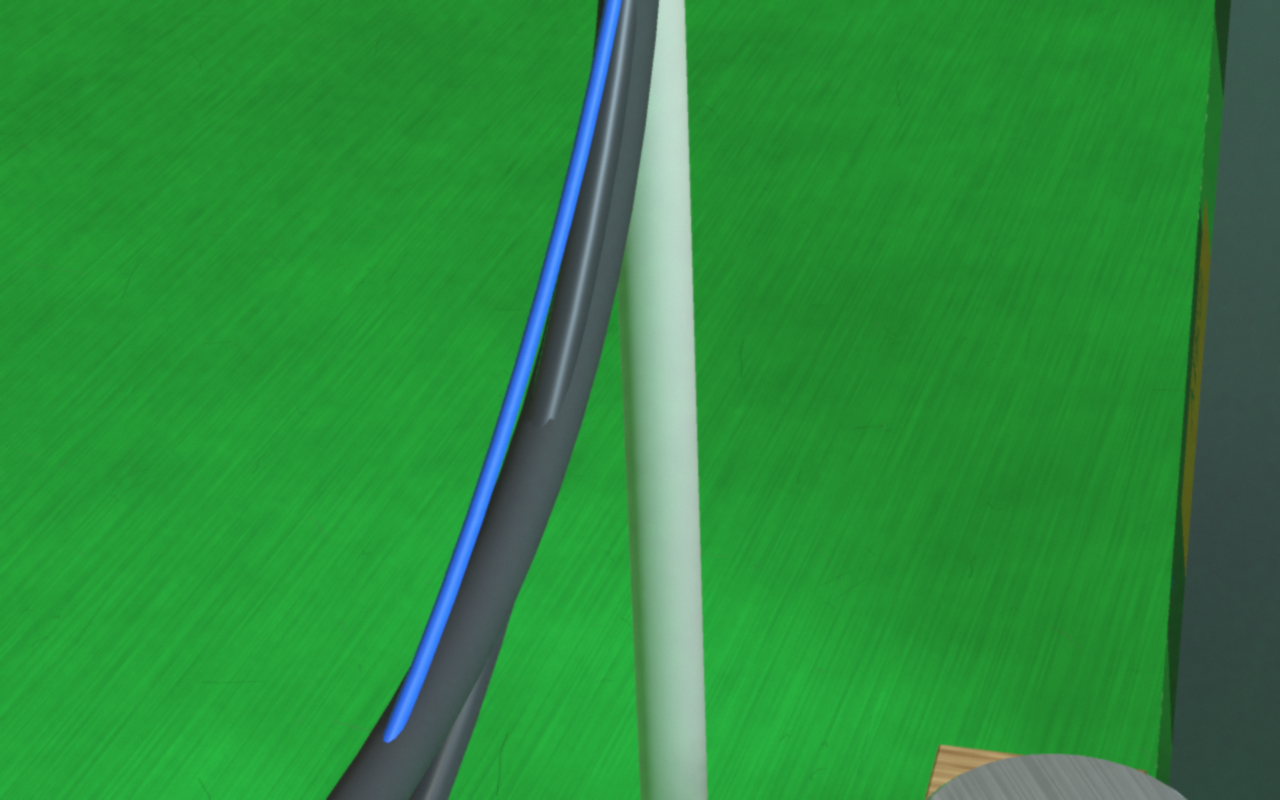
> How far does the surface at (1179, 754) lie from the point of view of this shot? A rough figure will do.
693 mm.
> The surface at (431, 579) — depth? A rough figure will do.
894 mm.
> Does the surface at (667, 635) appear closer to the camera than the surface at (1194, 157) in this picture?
Yes.
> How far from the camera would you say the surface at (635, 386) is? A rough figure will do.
625 mm.
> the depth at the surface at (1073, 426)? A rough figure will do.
966 mm.
